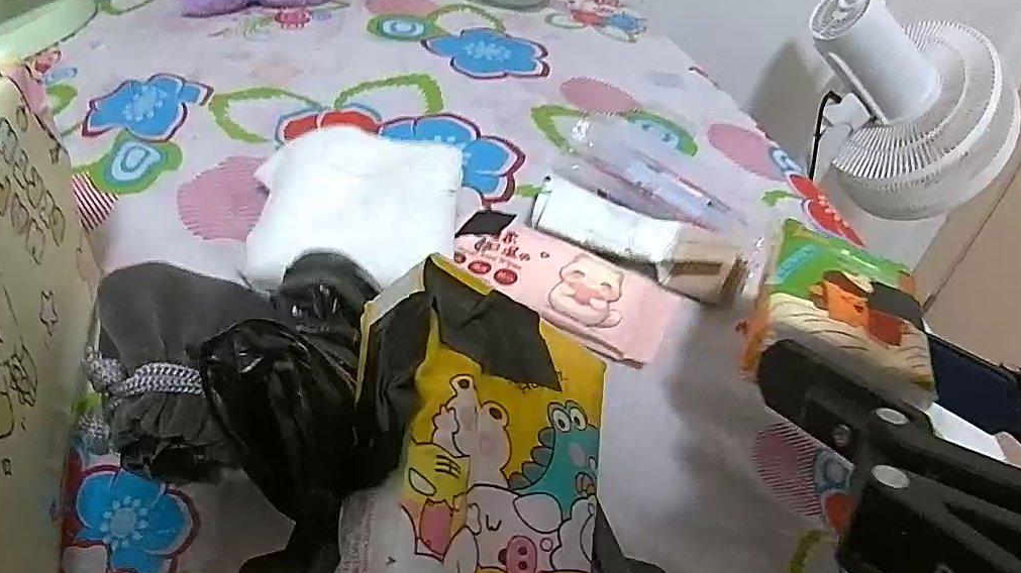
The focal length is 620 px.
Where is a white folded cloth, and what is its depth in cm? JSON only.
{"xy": [349, 204], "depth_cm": 21.6}
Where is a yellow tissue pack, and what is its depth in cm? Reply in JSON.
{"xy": [493, 495], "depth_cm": 9.4}
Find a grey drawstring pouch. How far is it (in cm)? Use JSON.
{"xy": [158, 335], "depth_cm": 15.1}
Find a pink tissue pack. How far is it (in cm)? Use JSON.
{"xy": [572, 296], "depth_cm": 21.9}
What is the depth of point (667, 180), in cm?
25.6
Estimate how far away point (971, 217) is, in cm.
86.6
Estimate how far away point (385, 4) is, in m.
0.429
